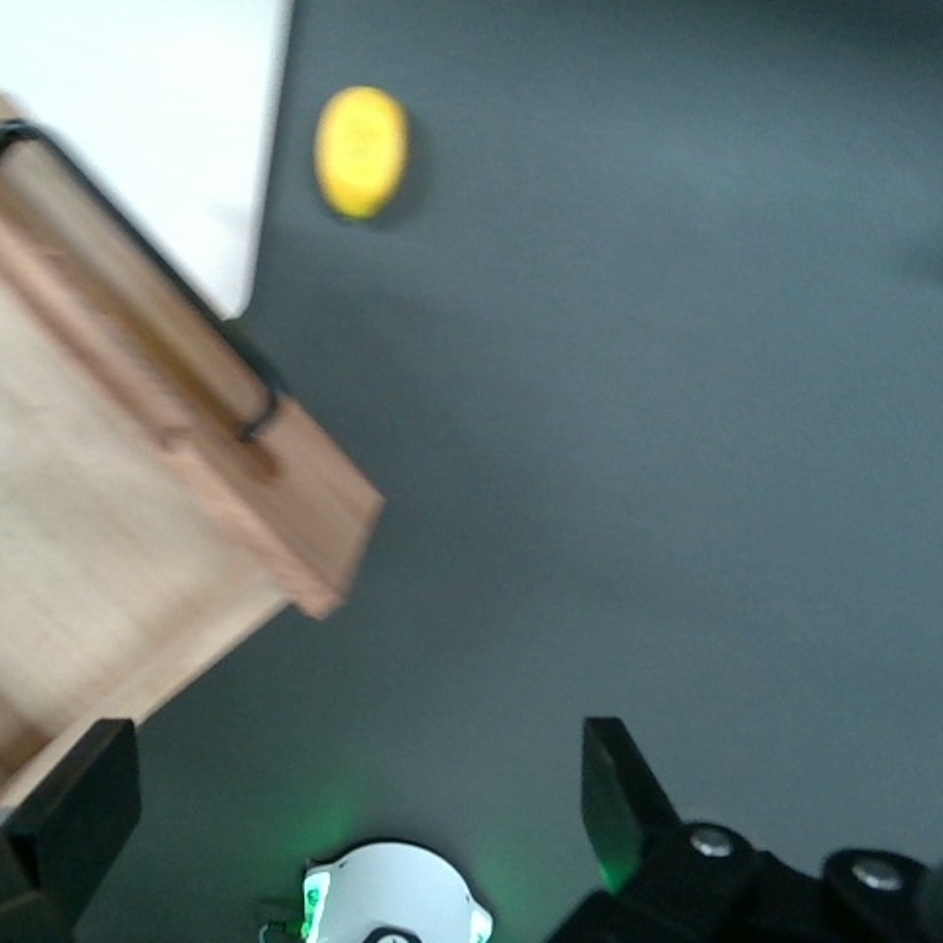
- What tool-frame translation puts the tip on the open drawer @ (0,494)?
(A) right by 20 centimetres; up by 1 centimetre; forward by 24 centimetres
(B) left by 20 centimetres; up by 1 centimetre; forward by 24 centimetres
- (B) left by 20 centimetres; up by 1 centimetre; forward by 24 centimetres
